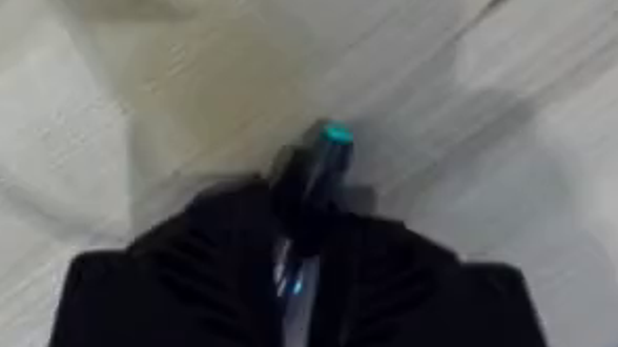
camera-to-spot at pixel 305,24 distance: 0.191 metres
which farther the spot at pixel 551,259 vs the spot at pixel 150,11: the spot at pixel 551,259
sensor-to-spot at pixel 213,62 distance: 0.193 metres
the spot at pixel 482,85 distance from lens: 0.200 metres
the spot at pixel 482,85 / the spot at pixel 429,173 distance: 0.027 metres
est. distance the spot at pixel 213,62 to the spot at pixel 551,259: 0.111 metres
